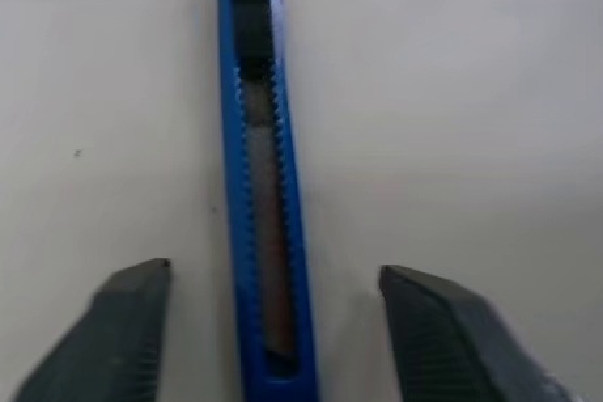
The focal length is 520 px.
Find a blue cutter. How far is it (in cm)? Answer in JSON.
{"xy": [259, 164], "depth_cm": 10.3}
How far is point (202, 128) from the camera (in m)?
0.109
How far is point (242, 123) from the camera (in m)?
0.103
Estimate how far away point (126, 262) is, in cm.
10.3
